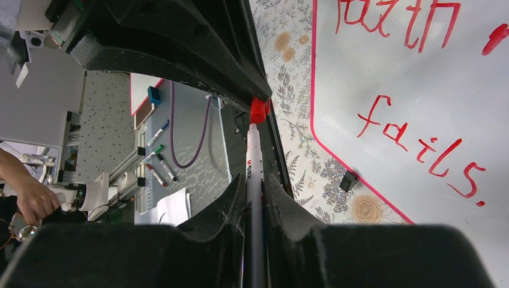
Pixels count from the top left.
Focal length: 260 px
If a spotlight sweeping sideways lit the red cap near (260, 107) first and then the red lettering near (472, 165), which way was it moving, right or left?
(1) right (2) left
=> 1
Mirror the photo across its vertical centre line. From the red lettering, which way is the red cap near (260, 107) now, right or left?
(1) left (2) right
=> 2
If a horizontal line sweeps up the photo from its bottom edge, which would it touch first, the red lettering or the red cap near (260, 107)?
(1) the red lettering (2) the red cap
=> 1
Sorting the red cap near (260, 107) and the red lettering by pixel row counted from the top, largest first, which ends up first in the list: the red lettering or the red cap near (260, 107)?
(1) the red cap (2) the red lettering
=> 2
